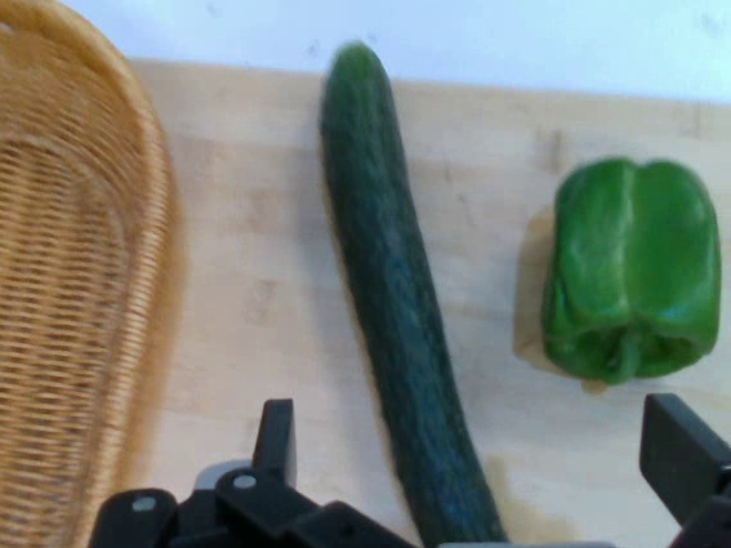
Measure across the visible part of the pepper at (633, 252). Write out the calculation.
Actual size ≈ 8.6 cm
Endpoints: (627, 380), (638, 164)
Apparent size = √((638 − 627)² + (380 − 164)²) = 216 px
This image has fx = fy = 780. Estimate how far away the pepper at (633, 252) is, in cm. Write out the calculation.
Depth = focal length × actual size / apparent size = 780 × 8.6 / 216 = 31.1 cm
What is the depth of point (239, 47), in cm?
43.0
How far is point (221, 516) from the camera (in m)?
0.13
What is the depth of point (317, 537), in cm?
10.7
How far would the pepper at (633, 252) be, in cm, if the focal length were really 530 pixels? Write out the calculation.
Depth = focal length × actual size / apparent size = 530 × 8.6 / 216 = 21.1 cm
